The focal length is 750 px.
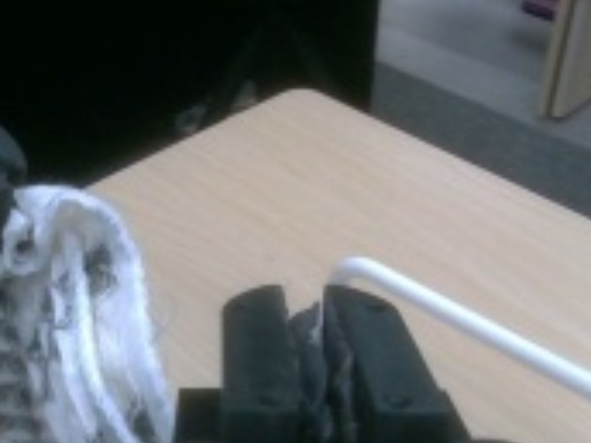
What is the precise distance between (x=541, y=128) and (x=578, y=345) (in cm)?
144.5

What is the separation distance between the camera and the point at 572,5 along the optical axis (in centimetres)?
170.6

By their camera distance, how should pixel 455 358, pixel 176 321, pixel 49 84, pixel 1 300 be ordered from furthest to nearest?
pixel 49 84
pixel 176 321
pixel 455 358
pixel 1 300

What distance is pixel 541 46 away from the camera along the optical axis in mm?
2170

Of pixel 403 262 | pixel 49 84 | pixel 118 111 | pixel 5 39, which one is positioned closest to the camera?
pixel 403 262

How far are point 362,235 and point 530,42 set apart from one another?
1778 millimetres

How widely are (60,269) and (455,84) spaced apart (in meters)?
1.969

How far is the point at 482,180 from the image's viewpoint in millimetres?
643

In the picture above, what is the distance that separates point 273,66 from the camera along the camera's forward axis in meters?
1.716

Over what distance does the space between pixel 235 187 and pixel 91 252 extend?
49.0 cm

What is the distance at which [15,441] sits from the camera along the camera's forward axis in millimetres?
134

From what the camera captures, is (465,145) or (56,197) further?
(465,145)

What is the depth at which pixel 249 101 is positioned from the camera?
5.701 feet

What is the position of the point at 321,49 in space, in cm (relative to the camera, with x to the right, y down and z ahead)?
(5.0, -36.7, 166.7)

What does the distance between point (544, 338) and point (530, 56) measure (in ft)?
5.812

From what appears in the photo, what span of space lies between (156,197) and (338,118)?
198 millimetres

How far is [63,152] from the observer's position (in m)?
1.431

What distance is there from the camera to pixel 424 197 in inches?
24.58

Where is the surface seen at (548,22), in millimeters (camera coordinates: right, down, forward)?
(717, -566, 2279)

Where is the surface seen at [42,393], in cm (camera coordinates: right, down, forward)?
(-4.7, 3.2, 13.4)

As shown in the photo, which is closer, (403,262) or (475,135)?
(403,262)

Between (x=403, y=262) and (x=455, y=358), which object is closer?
(x=455, y=358)

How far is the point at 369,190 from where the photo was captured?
2.074ft
